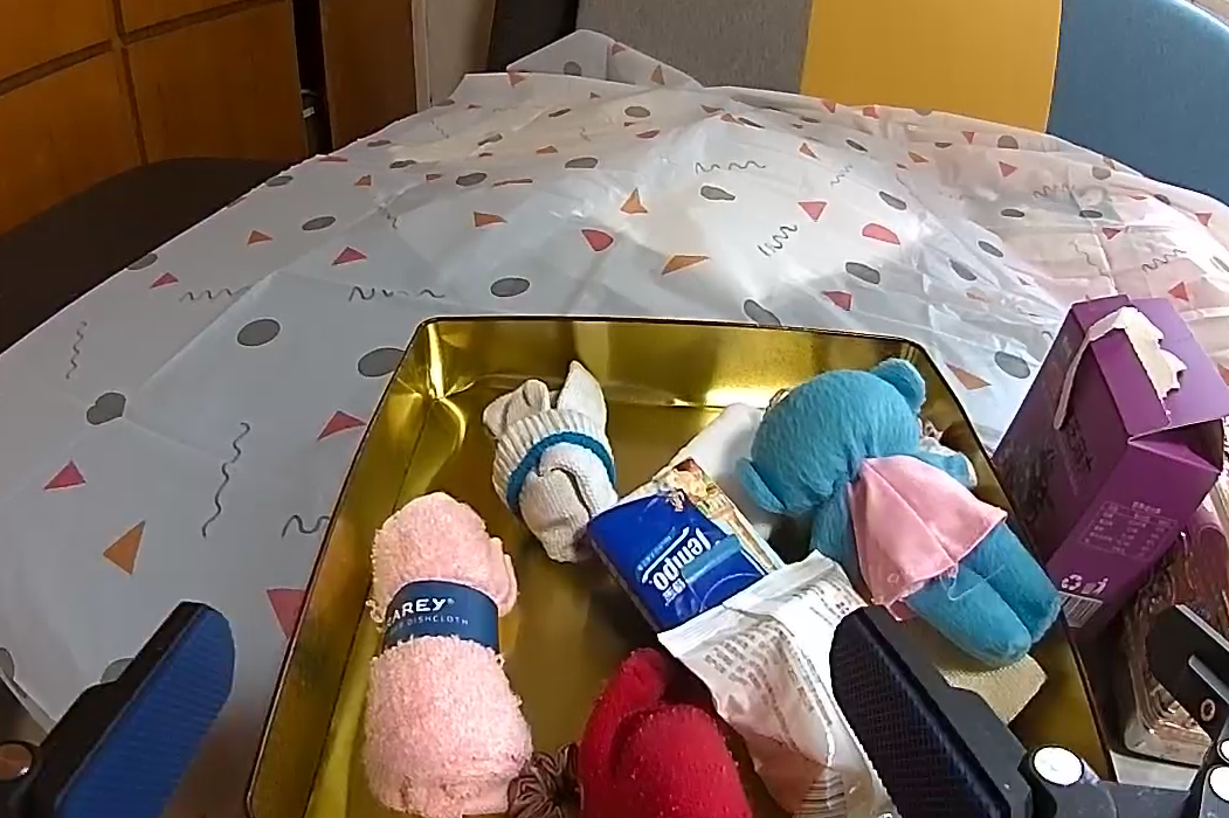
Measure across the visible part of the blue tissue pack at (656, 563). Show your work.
Physical size ≈ 4.3 cm
Endpoints: (624, 587), (715, 520)
Apparent size = sqrt((715 - 624)^2 + (587 - 520)^2) = 113 px
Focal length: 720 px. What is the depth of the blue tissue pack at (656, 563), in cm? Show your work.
Depth = focal length * physical size / apparent size = 720 * 4.3 / 113 = 27.4 cm
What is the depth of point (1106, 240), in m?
0.581
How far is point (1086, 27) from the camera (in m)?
0.698
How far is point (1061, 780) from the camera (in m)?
0.056
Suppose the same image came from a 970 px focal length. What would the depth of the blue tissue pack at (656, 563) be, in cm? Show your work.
Depth = focal length * physical size / apparent size = 970 * 4.3 / 113 = 36.9 cm
